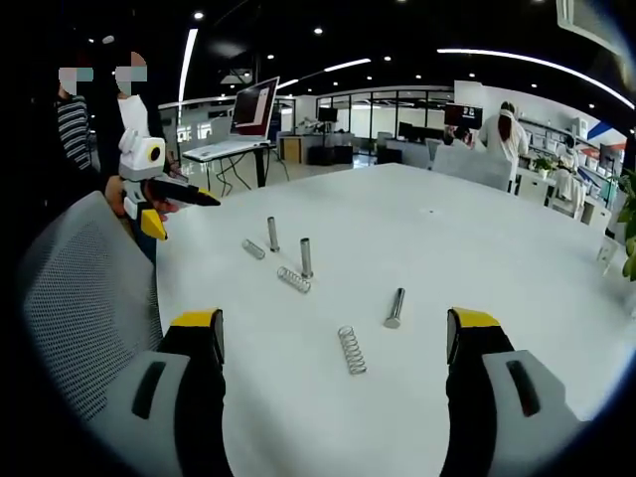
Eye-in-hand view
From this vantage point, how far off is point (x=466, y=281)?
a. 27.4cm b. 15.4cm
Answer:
a
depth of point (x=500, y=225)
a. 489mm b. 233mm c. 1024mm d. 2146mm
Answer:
a
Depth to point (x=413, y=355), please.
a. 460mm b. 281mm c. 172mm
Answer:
c
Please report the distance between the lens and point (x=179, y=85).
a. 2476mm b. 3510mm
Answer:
b
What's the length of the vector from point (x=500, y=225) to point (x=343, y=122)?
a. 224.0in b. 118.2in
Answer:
a
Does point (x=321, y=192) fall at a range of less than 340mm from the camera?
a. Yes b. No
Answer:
b
